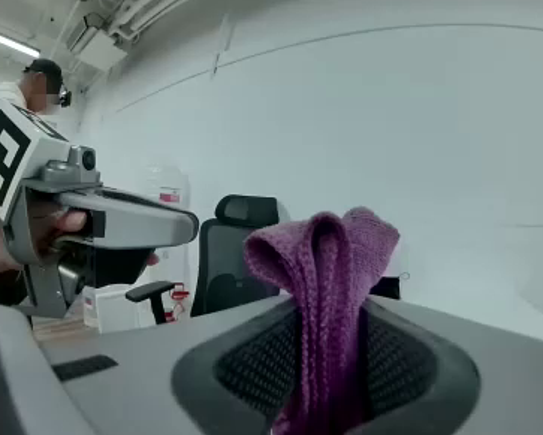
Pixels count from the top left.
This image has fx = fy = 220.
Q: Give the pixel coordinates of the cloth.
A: (325, 278)
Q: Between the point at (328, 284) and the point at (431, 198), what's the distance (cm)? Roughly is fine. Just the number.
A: 99
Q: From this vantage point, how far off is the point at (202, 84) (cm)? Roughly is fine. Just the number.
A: 165
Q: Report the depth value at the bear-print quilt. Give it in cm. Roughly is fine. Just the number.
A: No bear-print quilt in view.
